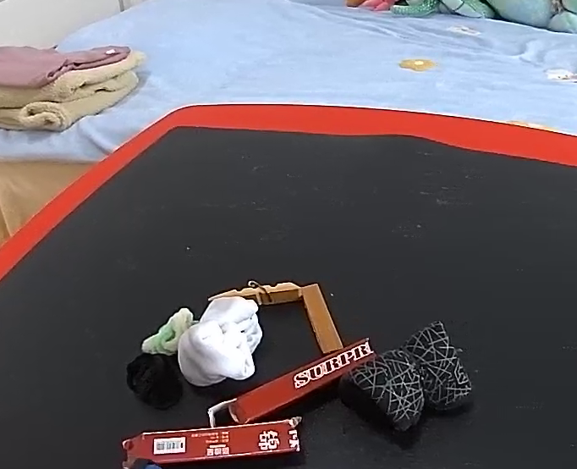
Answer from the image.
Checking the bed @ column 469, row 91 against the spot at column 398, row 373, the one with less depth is the spot at column 398, row 373.
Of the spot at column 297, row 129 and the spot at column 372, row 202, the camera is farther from the spot at column 297, row 129.
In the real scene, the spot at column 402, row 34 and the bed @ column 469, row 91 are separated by 16.5 in, point to point.
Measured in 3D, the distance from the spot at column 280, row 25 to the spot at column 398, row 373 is 45.7 in.
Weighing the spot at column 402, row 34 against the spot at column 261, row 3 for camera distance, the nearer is the spot at column 402, row 34.
